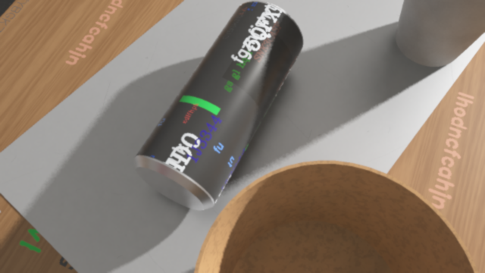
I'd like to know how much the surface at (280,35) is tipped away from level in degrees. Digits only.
34
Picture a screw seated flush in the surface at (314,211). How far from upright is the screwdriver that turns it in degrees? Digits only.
80
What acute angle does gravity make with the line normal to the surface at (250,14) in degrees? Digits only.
18
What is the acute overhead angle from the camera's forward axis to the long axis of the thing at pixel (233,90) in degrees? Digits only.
27
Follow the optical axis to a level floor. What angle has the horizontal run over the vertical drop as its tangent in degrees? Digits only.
27
